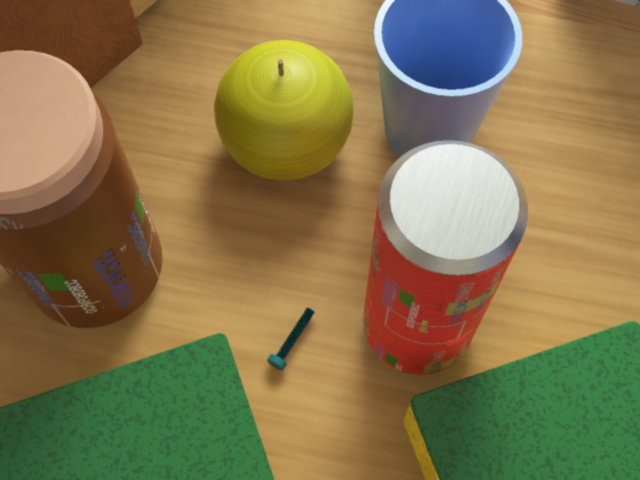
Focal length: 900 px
Query: Which is further into the scene, the can near (439,252) or the bolt near (290,341)?
Result: the bolt
Query: what is distance of the cup near (445,61) to the camera
Result: 18.2 inches
Query: Please tell me whether the surface at (401,298) or the surface at (371,397) is farther from the camera.
Result: the surface at (371,397)
Query: What's the depth of the surface at (5,283) in this frame?
Result: 17.5 inches
Query: What's the depth of the surface at (205,122) in this frame?
Result: 19.0 inches
Query: Which has the lower depth value, the surface at (616,401) or the surface at (154,161)?
Result: the surface at (616,401)
Query: Can you estimate how far the bolt near (290,341) is from the cup near (445,61)?
Result: 6.5 inches
Query: How far into the scene is the surface at (280,77), counting from the camera?
Result: 16.5 inches
